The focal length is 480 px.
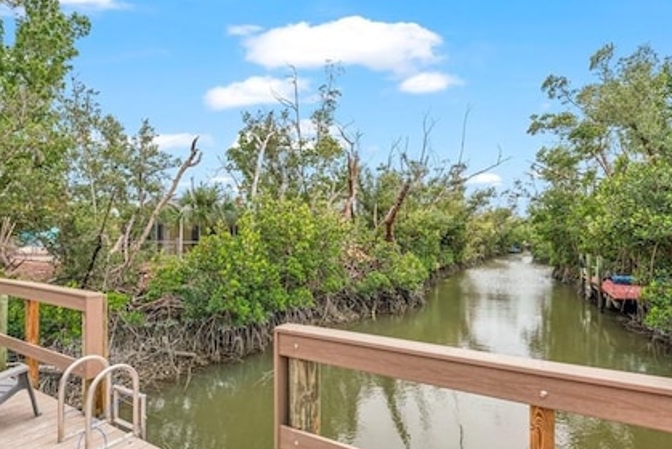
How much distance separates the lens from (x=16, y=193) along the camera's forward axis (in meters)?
8.91

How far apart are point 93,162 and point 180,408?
874 centimetres

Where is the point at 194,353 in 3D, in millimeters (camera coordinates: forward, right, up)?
(8638, -2579, -2363)

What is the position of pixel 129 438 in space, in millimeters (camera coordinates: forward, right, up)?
(2881, -1270, -1315)

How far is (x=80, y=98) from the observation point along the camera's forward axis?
14.0 m

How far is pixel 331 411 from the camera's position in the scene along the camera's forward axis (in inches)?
273

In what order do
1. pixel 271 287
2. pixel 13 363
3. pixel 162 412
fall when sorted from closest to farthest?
pixel 13 363
pixel 162 412
pixel 271 287

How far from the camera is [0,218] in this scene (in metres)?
10.0

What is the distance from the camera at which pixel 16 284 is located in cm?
369

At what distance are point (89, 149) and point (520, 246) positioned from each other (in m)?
59.7

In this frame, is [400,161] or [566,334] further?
[400,161]

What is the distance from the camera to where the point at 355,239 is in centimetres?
1500

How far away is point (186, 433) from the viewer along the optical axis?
6.10 metres

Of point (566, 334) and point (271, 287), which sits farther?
point (566, 334)

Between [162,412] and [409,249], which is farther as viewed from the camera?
[409,249]

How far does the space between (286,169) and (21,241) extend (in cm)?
1261

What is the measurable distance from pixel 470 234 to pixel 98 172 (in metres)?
23.5

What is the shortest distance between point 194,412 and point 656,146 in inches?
523

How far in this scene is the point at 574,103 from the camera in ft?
67.2

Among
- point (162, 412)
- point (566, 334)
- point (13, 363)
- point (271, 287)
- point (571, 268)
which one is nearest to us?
point (13, 363)

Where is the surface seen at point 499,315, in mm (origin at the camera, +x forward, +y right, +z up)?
(14605, 4982, -2776)

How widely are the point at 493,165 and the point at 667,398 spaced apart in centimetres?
1787

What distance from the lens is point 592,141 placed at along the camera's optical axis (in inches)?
760
